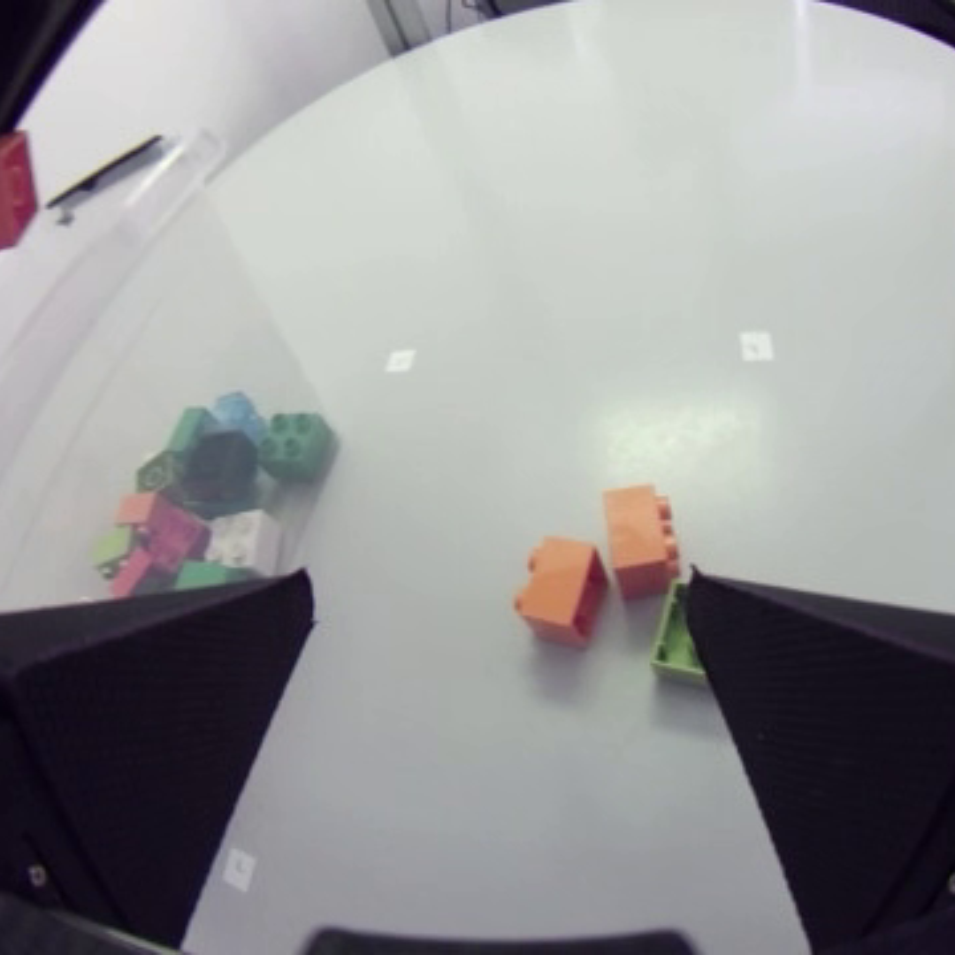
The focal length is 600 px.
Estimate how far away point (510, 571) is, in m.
0.244
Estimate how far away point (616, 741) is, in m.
0.190
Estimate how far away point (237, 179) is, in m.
0.663
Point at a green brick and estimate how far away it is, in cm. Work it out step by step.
Pixel: (295, 449)
Edges: (297, 415), (297, 481)
Size in pixels = 481 - 415 = 66 px
Real size ~ 3.3 cm
Depth = focal length * real size / size in pixels = 600 * 3.3 / 66 = 30.0 cm
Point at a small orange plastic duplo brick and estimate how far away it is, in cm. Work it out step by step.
Pixel: (637, 513)
Edges: (633, 489), (650, 594)
Size in pixels = sqrt((650 - 633)**2 + (594 - 489)**2) = 106 px
Real size ~ 3.9 cm
Depth = focal length * real size / size in pixels = 600 * 3.9 / 106 = 22.1 cm
